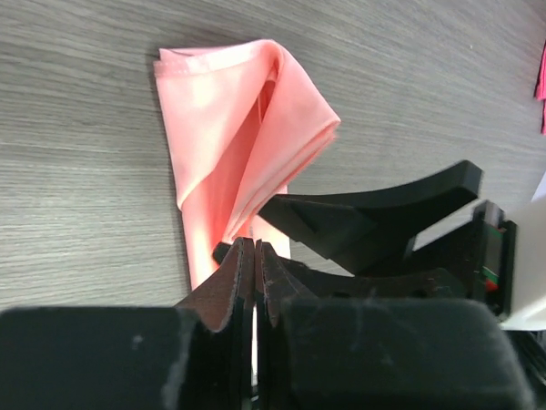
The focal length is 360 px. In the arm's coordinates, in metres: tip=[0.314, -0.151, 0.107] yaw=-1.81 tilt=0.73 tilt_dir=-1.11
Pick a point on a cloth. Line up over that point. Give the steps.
Cloth: pixel (247, 117)
Spot straight below the gripper: (166, 177)
Offset right in the image ≈ 0.042 m
Offset up in the image ≈ 0.036 m
Image right, in the arm's axes = (cos(yaw), sin(yaw)) = (cos(-1.81), sin(-1.81)) = (-0.237, -0.972)
Image up, in the arm's axes = (-sin(yaw), cos(yaw)) = (0.972, -0.237)
Move = offset right × image right + offset up × image up = 0.042 × (-0.237, -0.972) + 0.036 × (0.972, -0.237) = (0.025, -0.049) m
New position = tip + move = (0.314, -0.151) + (0.025, -0.049) = (0.339, -0.200) m
Distance to move = √(0.025² + (-0.049)²) = 0.055 m
Lined up already (within 0.02 m)? 0.055 ≥ 0.02, so no
